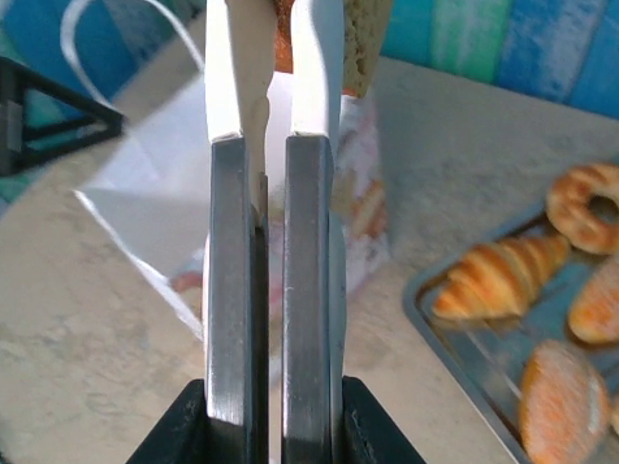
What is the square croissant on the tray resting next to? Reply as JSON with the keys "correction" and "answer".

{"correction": "The croissant is not square; it has a tapered, ridged shape.", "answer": "It rests next to a ring-shaped bread."}

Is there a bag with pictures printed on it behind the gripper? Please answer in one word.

Yes

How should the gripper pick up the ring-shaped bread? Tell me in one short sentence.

Put one finger through the hole and the other outside, then close gently on the ring.

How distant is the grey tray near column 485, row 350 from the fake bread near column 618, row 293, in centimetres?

roughly 12.7cm

